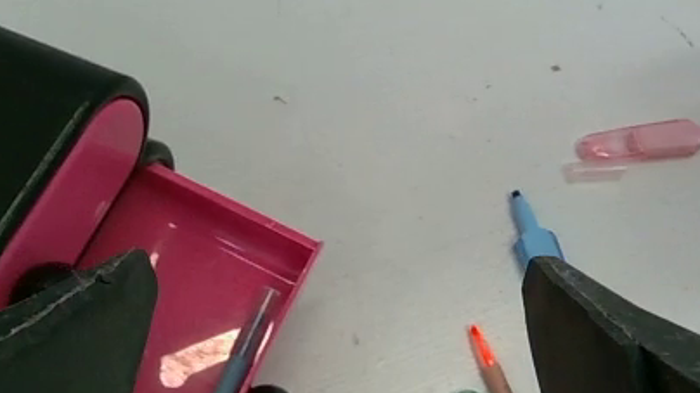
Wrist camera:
Lateral offset, tool tip to the pink drawer seen at (234, 225)?
(a) 6.0 cm to the left (b) 6.0 cm to the right
Answer:
a
